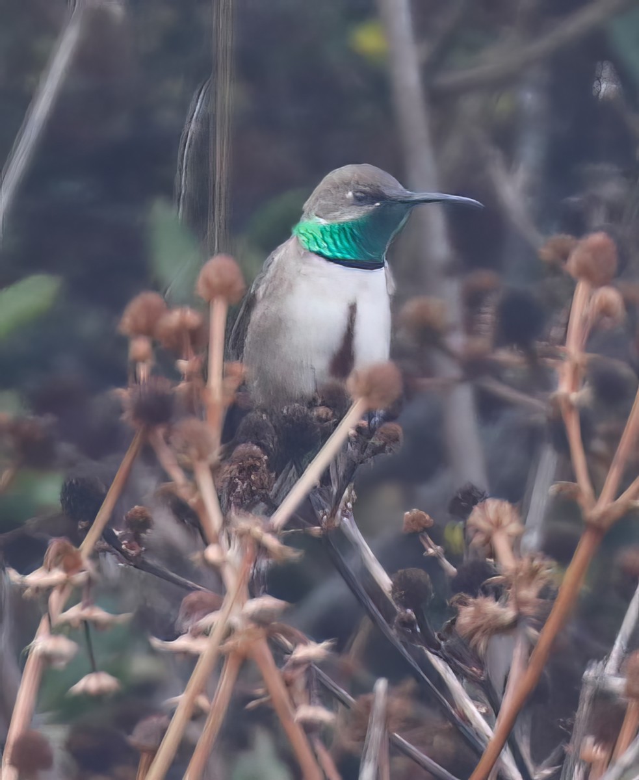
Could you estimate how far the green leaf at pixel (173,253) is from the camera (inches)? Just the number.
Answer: 14.7
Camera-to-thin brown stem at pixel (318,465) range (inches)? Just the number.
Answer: 11.9
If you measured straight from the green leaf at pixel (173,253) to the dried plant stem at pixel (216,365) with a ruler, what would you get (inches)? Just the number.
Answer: 2.9
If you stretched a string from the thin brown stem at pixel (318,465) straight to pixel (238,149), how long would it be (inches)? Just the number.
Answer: 4.3
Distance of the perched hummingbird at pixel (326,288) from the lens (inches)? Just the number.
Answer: 15.5
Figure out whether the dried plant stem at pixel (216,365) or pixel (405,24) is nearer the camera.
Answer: dried plant stem at pixel (216,365)
